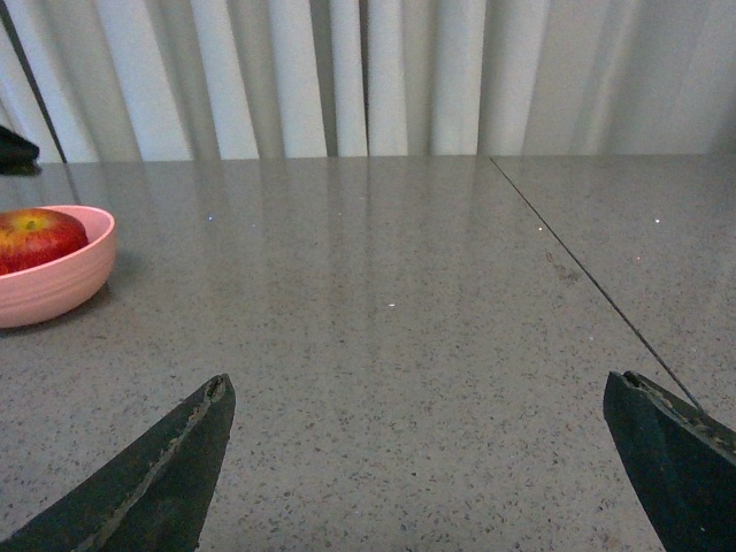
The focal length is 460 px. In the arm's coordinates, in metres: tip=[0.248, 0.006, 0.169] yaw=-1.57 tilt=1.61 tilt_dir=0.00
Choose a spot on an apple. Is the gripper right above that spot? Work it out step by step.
Apple: pixel (37, 236)
Going straight down, the gripper lands: below the image
Gap right in the image: about -0.253 m
Gap up in the image: about 0.231 m
Image right, in the arm's axes = (cos(yaw), sin(yaw)) = (cos(-1.57), sin(-1.57)) = (0.001, -1.000)
Image up, in the arm's axes = (-sin(yaw), cos(yaw)) = (1.000, 0.001)
Move = gap right * image right + gap up * image up = -0.253 * (0.001, -1.000) + 0.231 * (1.000, 0.001) = (0.231, 0.253) m
Target = tip + move = (0.248, 0.006) + (0.231, 0.253) = (0.479, 0.259) m
Length of the move = sqrt(0.231^2 + 0.253^2) = 0.343 m
Lined up (within 0.02 m)? 0.343 >= 0.02, so no
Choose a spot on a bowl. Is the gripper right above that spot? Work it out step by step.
Bowl: pixel (37, 293)
Going straight down, the gripper lands: below the image
Gap right in the image: about -0.234 m
Gap up in the image: about 0.189 m
Image right, in the arm's axes = (cos(yaw), sin(yaw)) = (cos(-1.57), sin(-1.57)) = (0.001, -1.000)
Image up, in the arm's axes = (-sin(yaw), cos(yaw)) = (1.000, 0.001)
Move = gap right * image right + gap up * image up = -0.234 * (0.001, -1.000) + 0.189 * (1.000, 0.001) = (0.189, 0.234) m
Target = tip + move = (0.248, 0.006) + (0.189, 0.234) = (0.437, 0.240) m
Length of the move = sqrt(0.189^2 + 0.234^2) = 0.301 m
Lined up (within 0.02 m)? 0.301 >= 0.02, so no
